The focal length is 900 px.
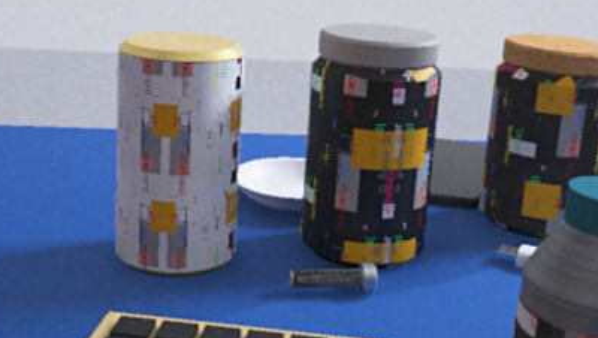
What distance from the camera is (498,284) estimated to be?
498 mm

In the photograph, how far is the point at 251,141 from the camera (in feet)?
2.432

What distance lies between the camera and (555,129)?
1.775ft

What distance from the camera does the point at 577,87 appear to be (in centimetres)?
53.2

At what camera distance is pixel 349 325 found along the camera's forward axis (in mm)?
442

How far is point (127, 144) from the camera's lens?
0.466 meters

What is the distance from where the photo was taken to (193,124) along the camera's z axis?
454 mm

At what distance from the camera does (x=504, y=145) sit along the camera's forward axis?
0.563 m

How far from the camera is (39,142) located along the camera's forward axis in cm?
70.0
